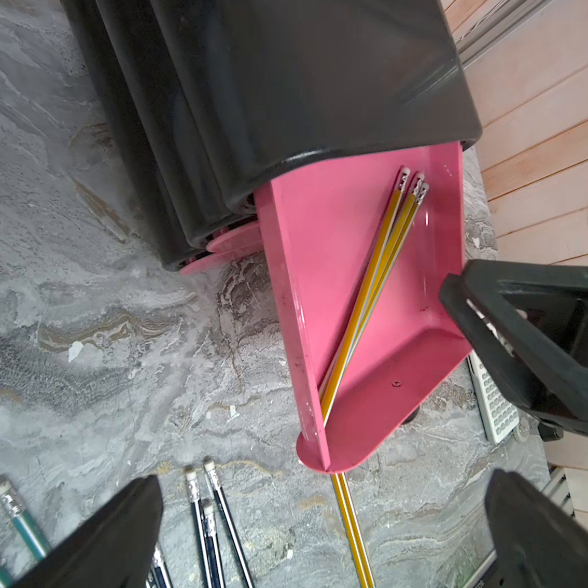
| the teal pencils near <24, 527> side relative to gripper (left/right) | left |
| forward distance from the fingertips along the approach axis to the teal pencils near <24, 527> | 5.6 centimetres |
